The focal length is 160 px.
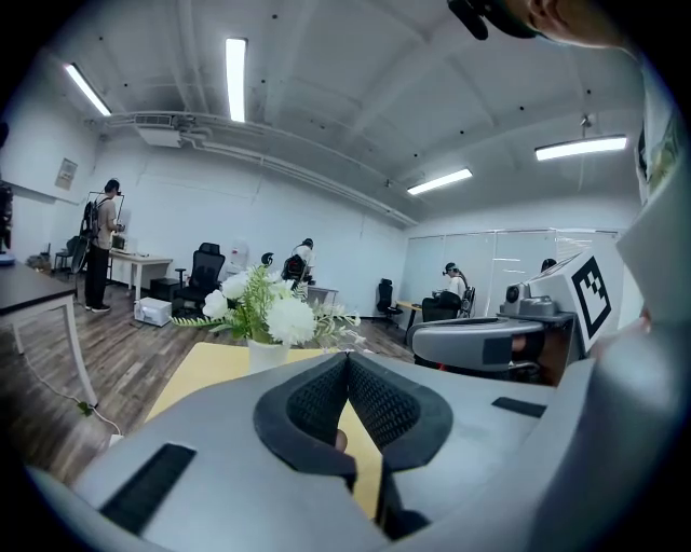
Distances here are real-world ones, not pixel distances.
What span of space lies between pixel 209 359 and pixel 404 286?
4.777 meters

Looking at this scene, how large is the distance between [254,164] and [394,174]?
11.402 feet

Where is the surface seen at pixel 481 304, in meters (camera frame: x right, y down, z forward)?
(2.772, 0.669, 2.803)

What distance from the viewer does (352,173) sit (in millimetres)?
3763

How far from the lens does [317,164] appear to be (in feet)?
11.024

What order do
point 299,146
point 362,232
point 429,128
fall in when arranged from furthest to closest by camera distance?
point 362,232, point 299,146, point 429,128

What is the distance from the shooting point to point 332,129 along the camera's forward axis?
2.864 meters

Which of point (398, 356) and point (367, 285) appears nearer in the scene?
point (398, 356)

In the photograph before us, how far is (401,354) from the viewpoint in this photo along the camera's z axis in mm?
2717

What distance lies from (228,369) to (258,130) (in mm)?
3864

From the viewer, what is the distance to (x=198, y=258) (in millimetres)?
2145

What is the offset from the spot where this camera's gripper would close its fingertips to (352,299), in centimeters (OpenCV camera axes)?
(14.6, 65.4, 414.5)

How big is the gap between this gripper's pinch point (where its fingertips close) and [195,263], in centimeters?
319.2

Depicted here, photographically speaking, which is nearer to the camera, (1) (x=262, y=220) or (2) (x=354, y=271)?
(1) (x=262, y=220)

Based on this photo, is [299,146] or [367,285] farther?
[367,285]

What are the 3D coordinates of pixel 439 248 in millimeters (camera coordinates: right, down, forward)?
(2370, -607, 3824)

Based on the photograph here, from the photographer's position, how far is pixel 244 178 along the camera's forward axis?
2857 mm

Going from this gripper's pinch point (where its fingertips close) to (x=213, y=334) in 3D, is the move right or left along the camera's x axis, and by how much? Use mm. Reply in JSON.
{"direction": "left", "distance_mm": 1821}

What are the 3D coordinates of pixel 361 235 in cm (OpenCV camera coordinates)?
(38.1, -96.9, 423.8)

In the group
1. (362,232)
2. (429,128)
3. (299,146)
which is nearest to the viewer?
(429,128)

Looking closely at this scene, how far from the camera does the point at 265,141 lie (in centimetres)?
272.5

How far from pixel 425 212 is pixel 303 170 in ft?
11.296

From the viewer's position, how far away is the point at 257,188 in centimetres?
300.7

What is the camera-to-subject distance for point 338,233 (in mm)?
3936

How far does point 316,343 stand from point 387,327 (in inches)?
94.21

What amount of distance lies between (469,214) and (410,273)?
7.193 feet

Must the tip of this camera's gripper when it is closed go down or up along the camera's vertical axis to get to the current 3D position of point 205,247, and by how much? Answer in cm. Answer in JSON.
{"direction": "up", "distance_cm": 46.6}
